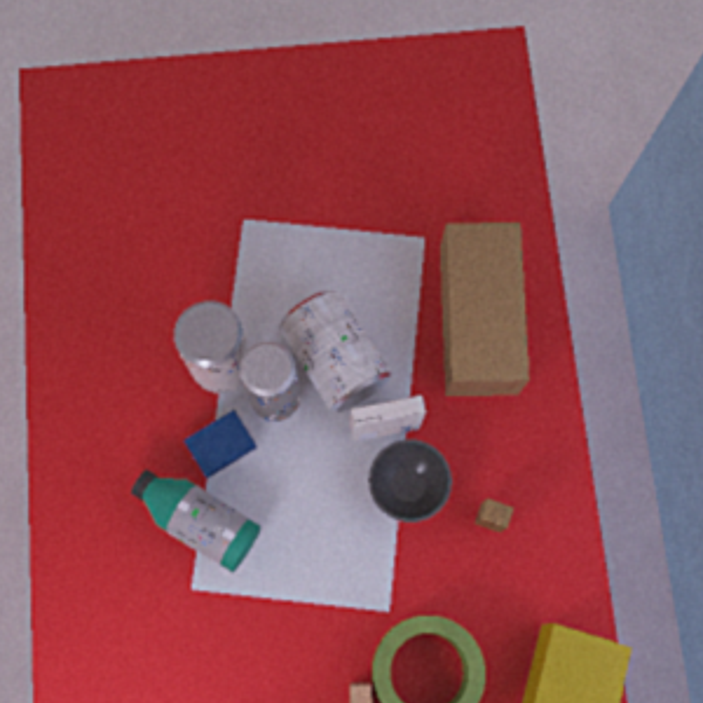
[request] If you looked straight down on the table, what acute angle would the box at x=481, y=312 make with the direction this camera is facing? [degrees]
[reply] 3 degrees
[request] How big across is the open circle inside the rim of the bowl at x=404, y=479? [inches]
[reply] 3.0in
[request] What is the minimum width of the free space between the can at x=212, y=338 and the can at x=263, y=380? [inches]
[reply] 0.4in
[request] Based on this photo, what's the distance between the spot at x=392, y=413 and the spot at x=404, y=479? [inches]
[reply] 4.0in
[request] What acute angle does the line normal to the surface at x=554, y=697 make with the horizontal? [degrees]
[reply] 90 degrees
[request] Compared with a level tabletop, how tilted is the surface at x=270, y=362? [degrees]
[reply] 1 degree
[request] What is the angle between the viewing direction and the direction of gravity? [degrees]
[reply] 15 degrees
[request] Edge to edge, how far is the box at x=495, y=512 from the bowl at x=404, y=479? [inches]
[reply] 1.4in
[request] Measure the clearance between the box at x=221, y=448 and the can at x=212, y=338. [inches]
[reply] 0.9in
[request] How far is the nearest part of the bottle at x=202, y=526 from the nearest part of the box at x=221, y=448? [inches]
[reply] 0.5in
